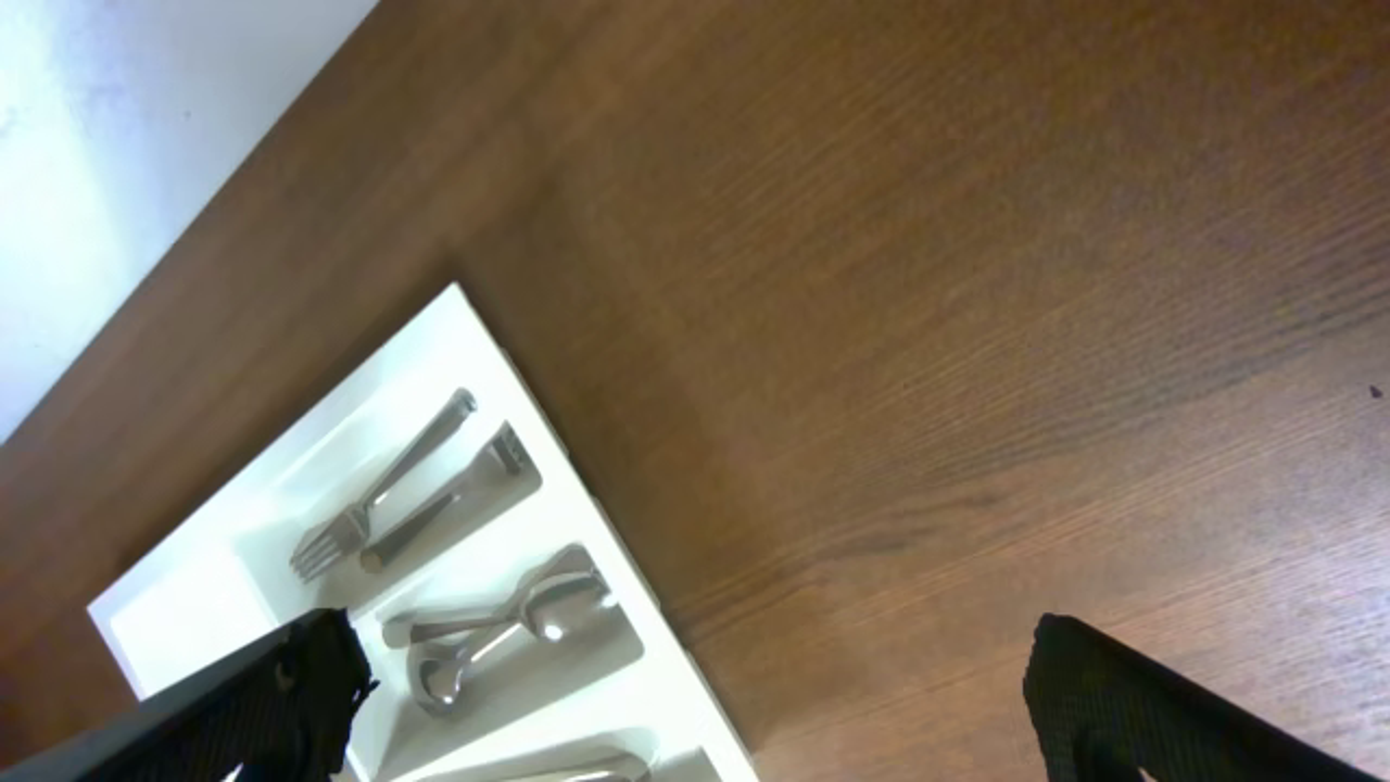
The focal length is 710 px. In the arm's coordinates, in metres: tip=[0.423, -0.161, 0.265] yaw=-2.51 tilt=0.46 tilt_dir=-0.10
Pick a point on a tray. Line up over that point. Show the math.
Tray: at (513, 470)
Spot straight below the gripper: (880, 394)
Error right in the picture ≈ -0.205 m
Error up in the picture ≈ -0.053 m
Picture right, in the arm's axes = (cos(yaw), sin(yaw)) = (cos(-2.51), sin(-2.51)) = (-0.807, -0.590)
Picture up, in the arm's axes = (-sin(yaw), cos(yaw)) = (0.590, -0.807)
Move = error right × picture right + error up × picture up = -0.205 × (-0.807, -0.590) + (-0.053) × (0.590, -0.807) = (0.134, 0.164) m
Target = tip + move = (0.423, -0.161) + (0.134, 0.164) = (0.557, 0.003) m
Length of the move = √(0.134² + 0.164²) = 0.212 m
Lined up already (within 0.02 m)? 0.212 ≥ 0.02, so no
